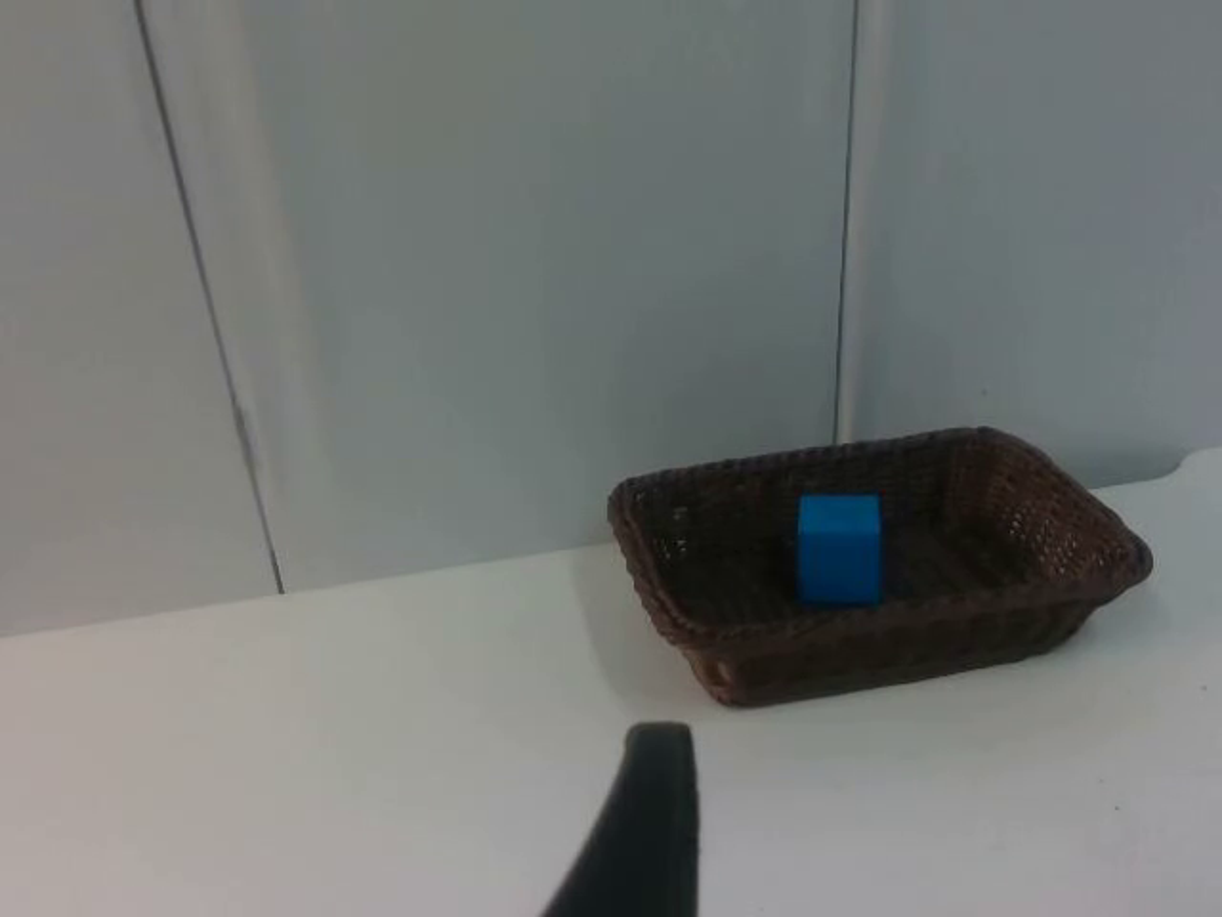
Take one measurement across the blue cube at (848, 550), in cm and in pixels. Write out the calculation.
Physical size ~ 4.8 cm
Edges: (799, 550), (881, 550)
Size in pixels = 881 - 799 = 82 px
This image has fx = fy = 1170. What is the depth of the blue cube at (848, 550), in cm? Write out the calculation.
Depth = focal length * physical size / size in pixels = 1170 * 4.8 / 82 = 68.5 cm
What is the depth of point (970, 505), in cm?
80.4
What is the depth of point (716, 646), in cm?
61.7
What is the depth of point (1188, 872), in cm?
56.2
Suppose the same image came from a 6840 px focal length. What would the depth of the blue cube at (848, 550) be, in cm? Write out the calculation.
Depth = focal length * physical size / size in pixels = 6840 * 4.8 / 82 = 400.4 cm
